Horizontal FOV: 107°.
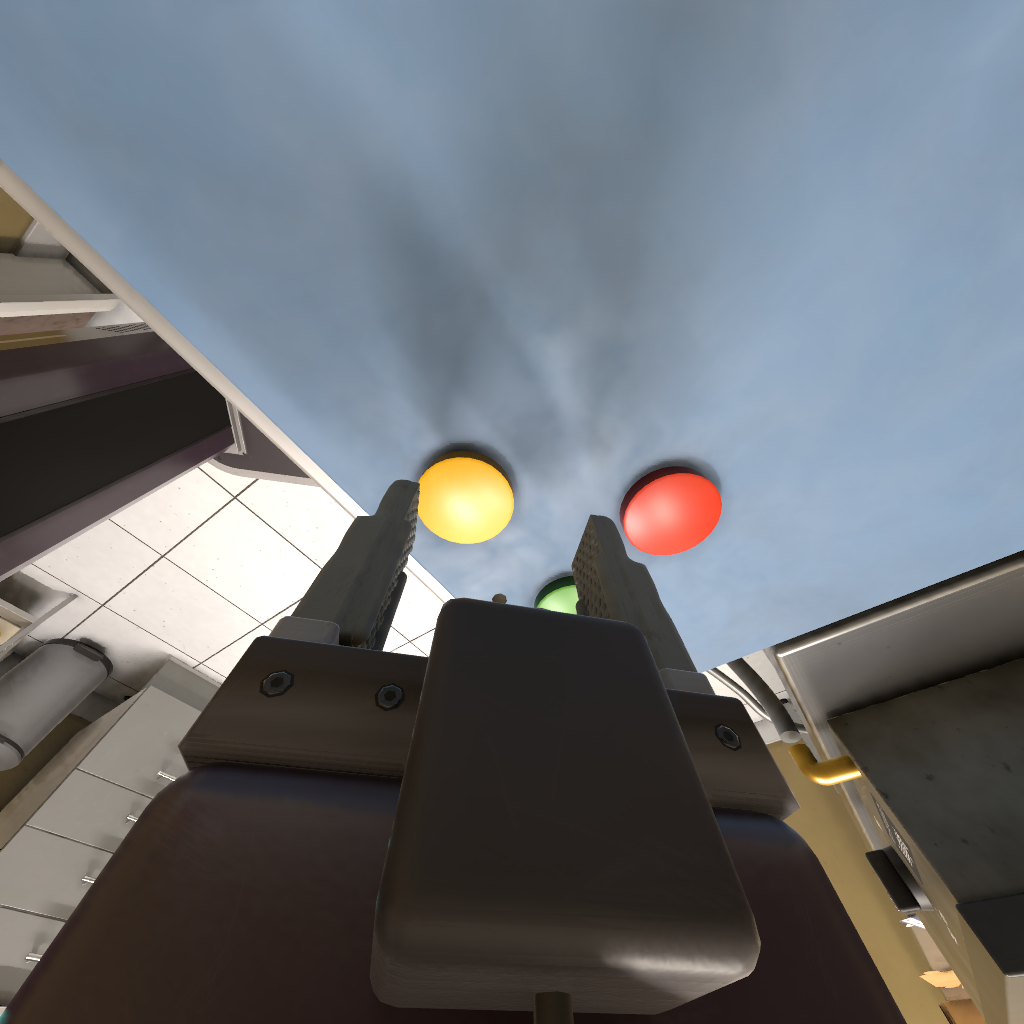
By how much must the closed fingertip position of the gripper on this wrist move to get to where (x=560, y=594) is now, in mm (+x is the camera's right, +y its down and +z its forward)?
(34, 43, 68)

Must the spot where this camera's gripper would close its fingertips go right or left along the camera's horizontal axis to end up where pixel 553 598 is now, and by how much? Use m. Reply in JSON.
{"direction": "right", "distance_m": 0.030}

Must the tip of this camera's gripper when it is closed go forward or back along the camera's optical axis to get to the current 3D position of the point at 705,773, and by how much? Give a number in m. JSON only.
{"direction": "back", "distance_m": 0.095}

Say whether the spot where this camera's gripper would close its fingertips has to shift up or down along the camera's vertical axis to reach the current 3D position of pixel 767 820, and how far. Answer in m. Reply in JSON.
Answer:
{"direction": "down", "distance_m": 0.042}

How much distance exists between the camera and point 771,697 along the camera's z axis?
1.208 ft

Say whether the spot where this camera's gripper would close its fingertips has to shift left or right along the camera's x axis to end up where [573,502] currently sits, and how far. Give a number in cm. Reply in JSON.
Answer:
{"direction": "right", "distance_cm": 3.8}

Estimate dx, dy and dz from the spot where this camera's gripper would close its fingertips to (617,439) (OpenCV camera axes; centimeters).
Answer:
(5.7, -4.2, 2.9)

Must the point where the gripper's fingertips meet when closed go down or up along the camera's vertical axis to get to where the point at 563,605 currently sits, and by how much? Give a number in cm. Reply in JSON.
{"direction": "down", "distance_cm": 5.1}

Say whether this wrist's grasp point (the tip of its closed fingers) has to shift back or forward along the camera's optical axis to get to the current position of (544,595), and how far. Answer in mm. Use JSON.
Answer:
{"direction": "forward", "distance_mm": 72}

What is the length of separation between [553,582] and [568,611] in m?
0.021

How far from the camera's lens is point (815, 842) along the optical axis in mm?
1435

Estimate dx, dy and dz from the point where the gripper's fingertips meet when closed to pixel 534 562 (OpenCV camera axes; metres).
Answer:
(0.018, 0.024, 0.068)

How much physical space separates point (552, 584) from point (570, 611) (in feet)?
0.068

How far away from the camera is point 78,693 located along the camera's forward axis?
1442 millimetres

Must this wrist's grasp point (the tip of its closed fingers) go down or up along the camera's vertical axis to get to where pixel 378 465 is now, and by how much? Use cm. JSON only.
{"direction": "up", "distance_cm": 3.0}

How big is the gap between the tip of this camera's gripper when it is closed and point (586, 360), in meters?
0.083

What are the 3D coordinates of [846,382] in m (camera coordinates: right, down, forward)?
(0.154, -0.059, 0.174)

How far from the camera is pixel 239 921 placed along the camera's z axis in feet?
0.127

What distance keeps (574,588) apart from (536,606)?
0.090 feet

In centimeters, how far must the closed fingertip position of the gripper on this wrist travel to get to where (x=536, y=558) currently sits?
7.2
